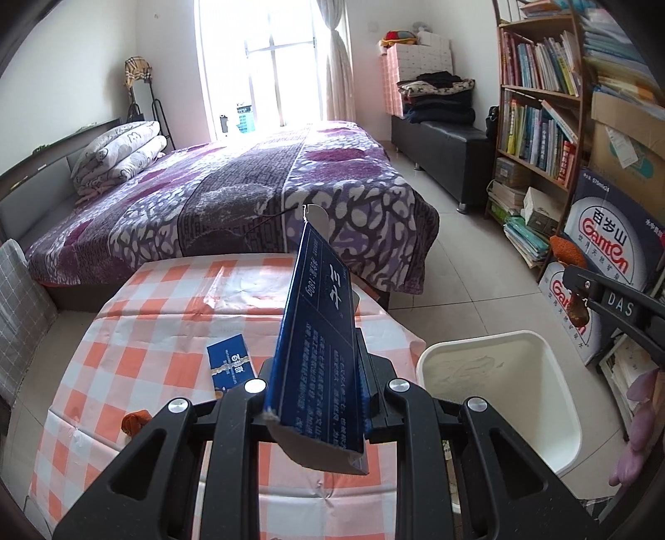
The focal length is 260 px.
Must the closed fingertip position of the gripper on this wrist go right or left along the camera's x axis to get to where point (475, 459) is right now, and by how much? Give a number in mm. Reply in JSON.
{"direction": "right", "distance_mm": 37}

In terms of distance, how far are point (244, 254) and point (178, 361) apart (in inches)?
10.47

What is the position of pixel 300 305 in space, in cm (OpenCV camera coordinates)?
(-0.9, 1.0, 8.0)

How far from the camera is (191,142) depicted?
2132 mm

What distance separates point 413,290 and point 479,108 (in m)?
1.531

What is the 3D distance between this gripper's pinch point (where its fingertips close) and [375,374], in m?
0.046

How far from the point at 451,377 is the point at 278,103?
2.579 meters

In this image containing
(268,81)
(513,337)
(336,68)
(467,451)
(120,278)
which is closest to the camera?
(467,451)

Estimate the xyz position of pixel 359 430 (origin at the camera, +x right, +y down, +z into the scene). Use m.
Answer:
(0.010, 0.047, 0.067)

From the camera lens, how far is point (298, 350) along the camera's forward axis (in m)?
0.067

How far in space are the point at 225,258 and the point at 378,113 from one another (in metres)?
2.243

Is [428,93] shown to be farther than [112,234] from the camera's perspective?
Yes

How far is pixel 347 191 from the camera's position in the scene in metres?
0.502

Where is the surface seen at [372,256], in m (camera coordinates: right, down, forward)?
(0.088, -0.038, 0.505)

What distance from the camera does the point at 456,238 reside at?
96.9cm

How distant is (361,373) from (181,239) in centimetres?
57.7

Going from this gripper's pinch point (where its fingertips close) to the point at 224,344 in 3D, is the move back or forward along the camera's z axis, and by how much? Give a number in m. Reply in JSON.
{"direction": "forward", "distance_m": 0.183}

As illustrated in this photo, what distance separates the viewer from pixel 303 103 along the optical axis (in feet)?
6.803

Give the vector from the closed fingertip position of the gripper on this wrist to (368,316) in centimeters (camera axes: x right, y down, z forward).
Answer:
(6.0, 2.6, 23.7)

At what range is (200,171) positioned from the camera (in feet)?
2.645

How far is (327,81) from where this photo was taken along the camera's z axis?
1795 millimetres

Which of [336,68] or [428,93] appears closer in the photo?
[428,93]

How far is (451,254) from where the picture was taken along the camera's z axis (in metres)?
0.885

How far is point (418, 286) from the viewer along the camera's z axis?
556mm

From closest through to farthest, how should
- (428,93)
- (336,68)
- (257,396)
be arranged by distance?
1. (257,396)
2. (428,93)
3. (336,68)

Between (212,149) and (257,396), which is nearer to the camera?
(257,396)

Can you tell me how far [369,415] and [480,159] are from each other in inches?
47.57
